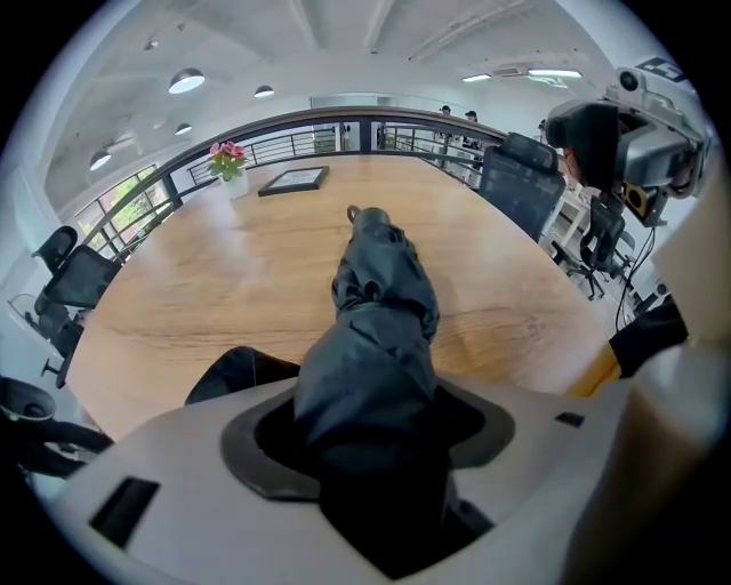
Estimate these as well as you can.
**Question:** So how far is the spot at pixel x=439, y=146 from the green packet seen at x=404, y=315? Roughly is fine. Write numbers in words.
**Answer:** No green packet in this image.

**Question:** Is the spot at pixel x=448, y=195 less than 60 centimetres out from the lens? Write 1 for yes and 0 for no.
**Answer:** 1

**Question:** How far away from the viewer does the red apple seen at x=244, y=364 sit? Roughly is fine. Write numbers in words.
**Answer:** Red apple not found.

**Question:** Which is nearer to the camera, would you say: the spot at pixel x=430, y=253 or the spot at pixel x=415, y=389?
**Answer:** The spot at pixel x=415, y=389.

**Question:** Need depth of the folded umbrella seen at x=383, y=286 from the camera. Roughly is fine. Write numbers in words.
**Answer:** Ten centimetres.

